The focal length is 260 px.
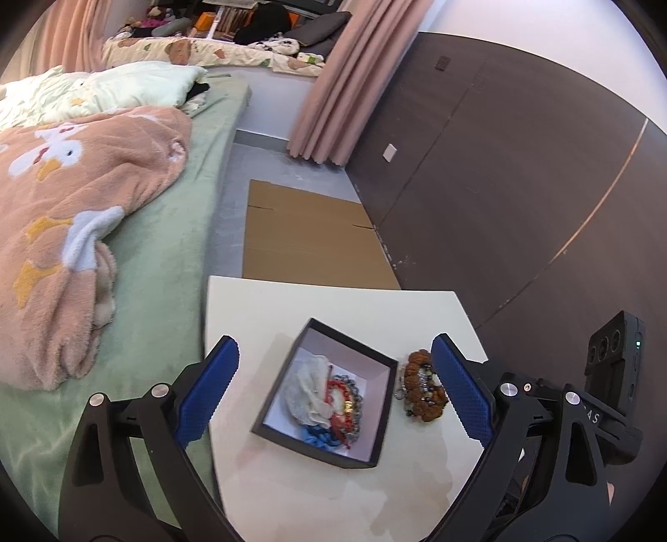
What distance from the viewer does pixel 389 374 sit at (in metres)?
0.248

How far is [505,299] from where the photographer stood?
2.244 ft

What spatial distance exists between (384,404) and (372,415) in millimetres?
20

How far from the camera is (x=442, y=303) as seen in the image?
44.4 centimetres

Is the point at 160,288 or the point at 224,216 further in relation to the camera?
the point at 224,216

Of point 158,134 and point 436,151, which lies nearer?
point 158,134

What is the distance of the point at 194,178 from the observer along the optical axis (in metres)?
0.411

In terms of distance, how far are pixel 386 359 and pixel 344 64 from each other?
152.2 cm

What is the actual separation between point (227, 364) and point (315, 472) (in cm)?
18.6

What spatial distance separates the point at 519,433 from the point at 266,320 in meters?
0.273

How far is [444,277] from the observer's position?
0.938 m

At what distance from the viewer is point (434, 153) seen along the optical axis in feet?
3.365

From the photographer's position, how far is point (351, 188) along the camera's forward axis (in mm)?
1654

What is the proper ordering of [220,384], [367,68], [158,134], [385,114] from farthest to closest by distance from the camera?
[385,114] → [367,68] → [158,134] → [220,384]

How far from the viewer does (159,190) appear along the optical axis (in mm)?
339

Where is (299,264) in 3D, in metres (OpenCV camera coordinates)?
(-0.136, -0.013, 1.009)

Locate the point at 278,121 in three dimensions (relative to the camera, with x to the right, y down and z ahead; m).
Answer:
(-0.363, -0.955, 1.462)
